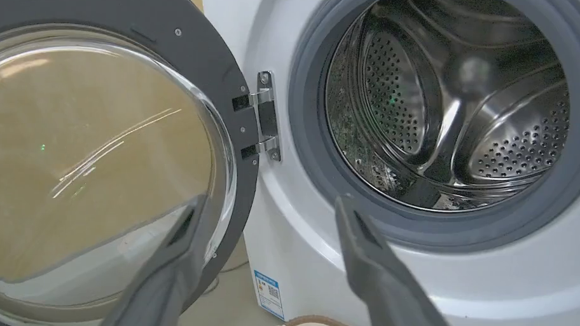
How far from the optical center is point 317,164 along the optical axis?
48.0cm

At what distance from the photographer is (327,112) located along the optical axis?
20.04 inches

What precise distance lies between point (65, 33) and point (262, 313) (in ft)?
2.23

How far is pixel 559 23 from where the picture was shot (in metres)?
0.26

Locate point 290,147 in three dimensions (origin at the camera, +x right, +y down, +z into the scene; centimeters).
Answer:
(0.1, -2.3, 49.8)

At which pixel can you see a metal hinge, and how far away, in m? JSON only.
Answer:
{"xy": [266, 115], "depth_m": 0.485}

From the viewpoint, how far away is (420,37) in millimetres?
691

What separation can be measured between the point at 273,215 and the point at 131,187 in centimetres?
25.6

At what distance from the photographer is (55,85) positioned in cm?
31.1

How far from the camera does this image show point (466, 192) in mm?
716

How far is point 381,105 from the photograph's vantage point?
0.80m

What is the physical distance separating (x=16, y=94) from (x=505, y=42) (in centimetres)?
75.1

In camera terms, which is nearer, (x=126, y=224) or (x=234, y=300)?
(x=126, y=224)

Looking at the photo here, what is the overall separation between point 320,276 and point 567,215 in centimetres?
34.5

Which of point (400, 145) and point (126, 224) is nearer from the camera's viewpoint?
point (126, 224)

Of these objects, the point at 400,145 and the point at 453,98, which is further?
the point at 400,145

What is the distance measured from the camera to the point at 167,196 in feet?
1.32

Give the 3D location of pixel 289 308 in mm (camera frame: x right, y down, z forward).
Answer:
(0, 304, 629)
